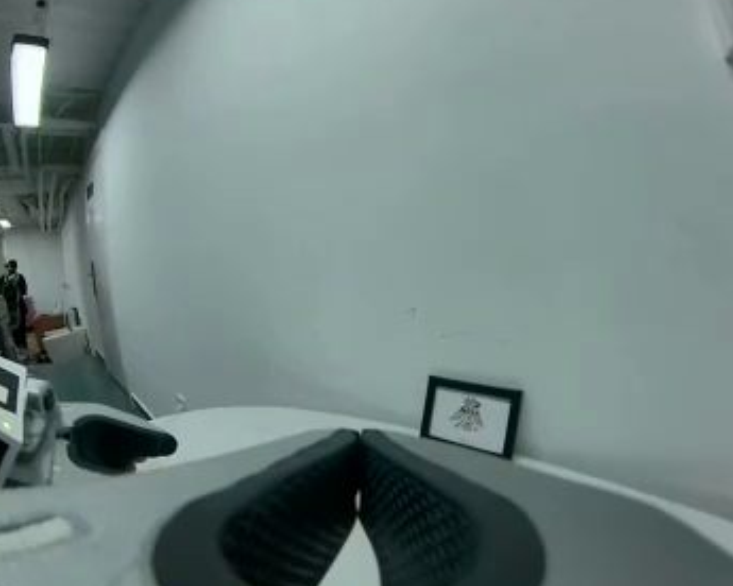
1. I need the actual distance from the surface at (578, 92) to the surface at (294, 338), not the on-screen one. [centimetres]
69.7 centimetres.
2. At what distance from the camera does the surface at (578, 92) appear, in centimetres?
32.7 centimetres.
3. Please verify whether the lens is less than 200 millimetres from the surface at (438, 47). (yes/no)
No.
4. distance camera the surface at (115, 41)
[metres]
1.402 metres.
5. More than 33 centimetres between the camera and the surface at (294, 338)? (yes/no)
Yes.
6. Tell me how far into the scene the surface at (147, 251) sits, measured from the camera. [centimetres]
127.5 centimetres.
